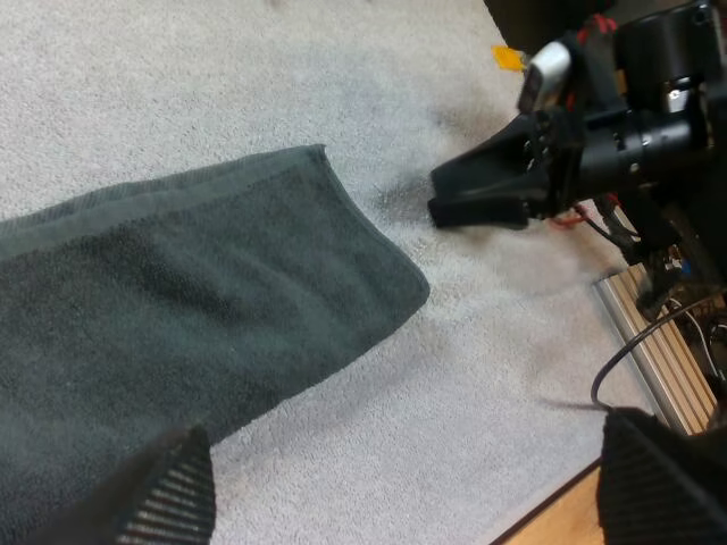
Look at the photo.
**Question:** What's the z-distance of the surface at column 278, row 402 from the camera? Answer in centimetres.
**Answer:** I'd say 39.5cm.

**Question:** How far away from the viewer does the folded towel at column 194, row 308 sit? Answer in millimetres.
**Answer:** I'd estimate 386mm.

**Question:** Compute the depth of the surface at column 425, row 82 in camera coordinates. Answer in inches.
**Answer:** Looks like 24.5in.

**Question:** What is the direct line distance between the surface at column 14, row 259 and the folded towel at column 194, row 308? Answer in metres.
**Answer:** roughly 0.092m

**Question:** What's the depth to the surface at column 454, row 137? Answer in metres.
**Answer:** About 0.613m.

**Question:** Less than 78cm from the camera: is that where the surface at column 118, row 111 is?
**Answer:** yes

